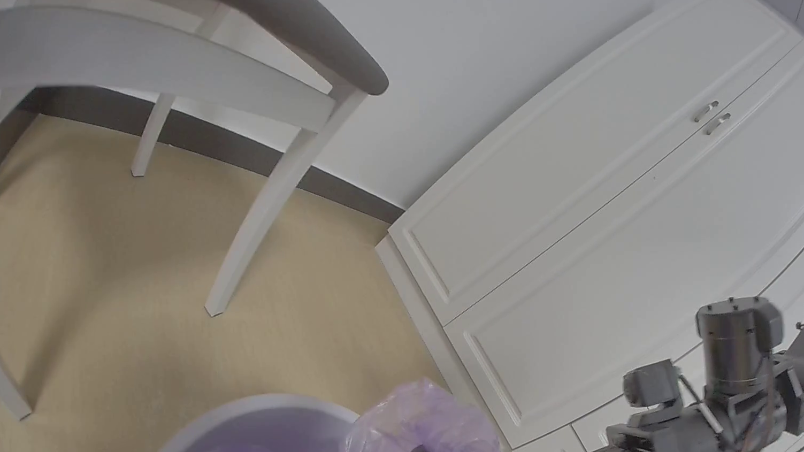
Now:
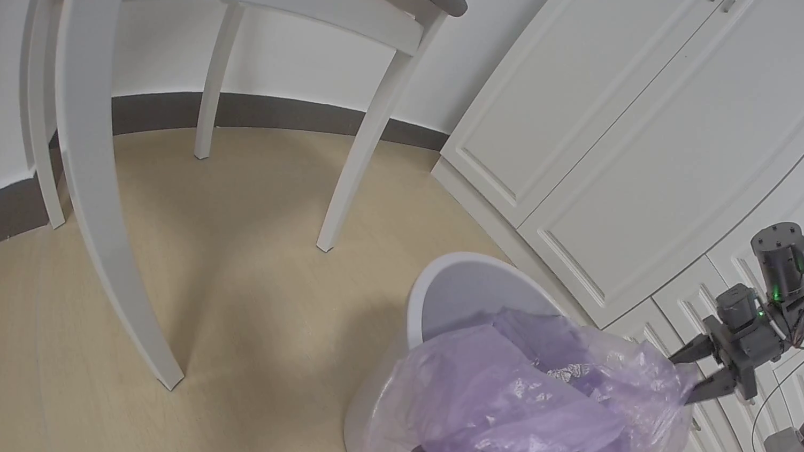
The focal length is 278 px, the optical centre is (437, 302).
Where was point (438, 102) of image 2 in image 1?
[401, 178]
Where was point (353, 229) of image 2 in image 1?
[255, 295]
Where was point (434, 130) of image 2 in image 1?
[391, 203]
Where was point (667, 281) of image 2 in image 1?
[591, 410]
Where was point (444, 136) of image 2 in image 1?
[399, 212]
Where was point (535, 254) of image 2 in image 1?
[457, 357]
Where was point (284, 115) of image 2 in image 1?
[238, 152]
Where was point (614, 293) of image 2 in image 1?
[532, 414]
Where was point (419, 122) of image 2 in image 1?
[377, 193]
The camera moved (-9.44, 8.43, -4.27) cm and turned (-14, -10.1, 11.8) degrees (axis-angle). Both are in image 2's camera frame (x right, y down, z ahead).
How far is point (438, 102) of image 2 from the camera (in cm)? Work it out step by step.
Match in image 1: (401, 178)
Lens distortion: too large to triangulate
Depth ≈ 95.2 cm
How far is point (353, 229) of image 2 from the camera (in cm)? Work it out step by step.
Match in image 1: (255, 295)
Lens distortion: too large to triangulate
Depth ≈ 56.9 cm
